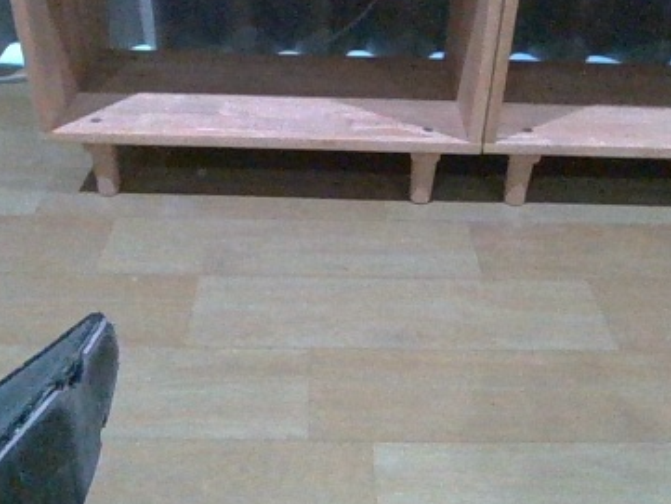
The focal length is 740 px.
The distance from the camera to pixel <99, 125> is 106.5 centimeters.
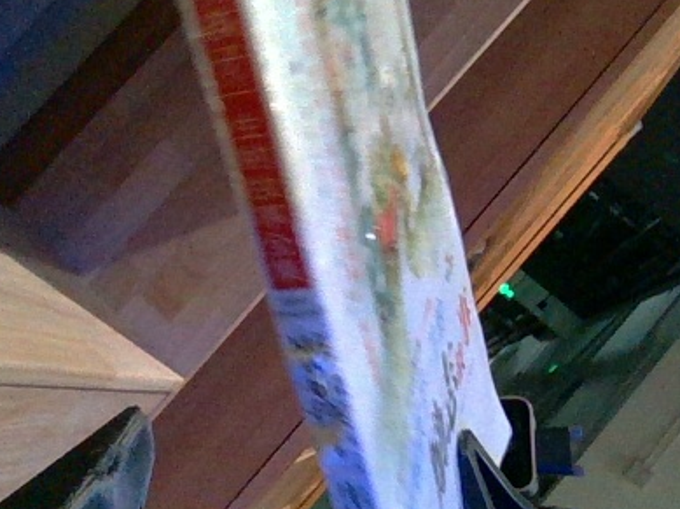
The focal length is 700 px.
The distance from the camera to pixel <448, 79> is 72.0 centimeters.
